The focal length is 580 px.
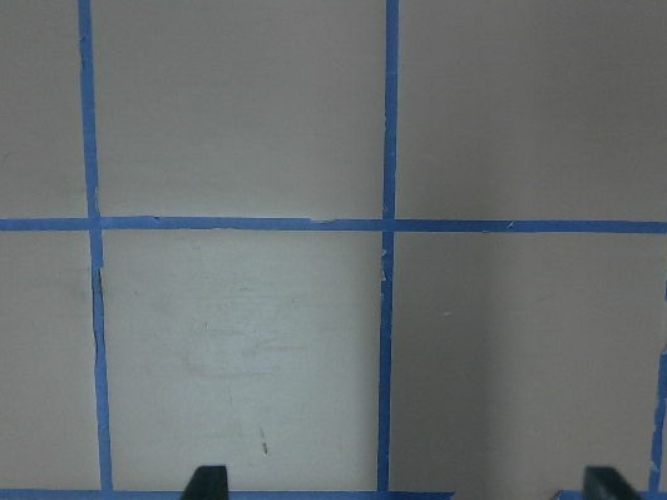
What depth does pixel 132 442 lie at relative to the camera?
1.660 ft

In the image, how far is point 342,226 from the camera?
1.576 feet

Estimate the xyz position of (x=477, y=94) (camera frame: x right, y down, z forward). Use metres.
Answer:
(0.116, -0.125, 0.467)

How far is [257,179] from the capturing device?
1.570 feet

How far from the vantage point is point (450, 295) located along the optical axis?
19.07 inches

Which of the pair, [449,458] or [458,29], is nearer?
[458,29]

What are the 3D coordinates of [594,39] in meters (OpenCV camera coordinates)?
(0.209, -0.168, 0.459)

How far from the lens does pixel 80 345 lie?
0.497 metres

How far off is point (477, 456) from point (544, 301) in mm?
149

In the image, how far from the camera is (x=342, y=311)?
488 millimetres

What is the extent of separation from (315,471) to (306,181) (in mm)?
253

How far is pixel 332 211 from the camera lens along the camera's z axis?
48.0 centimetres

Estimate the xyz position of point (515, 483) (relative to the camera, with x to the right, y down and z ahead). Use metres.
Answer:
(0.161, 0.207, 0.501)

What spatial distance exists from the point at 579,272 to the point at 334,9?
0.294 meters

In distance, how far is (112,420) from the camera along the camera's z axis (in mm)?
504

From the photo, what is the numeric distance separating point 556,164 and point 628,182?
0.063m

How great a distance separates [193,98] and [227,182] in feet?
0.233

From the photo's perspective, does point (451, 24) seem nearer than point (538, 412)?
Yes

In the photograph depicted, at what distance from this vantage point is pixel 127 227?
486 mm

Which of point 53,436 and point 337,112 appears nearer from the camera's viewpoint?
point 337,112

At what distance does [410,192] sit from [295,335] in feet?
0.506
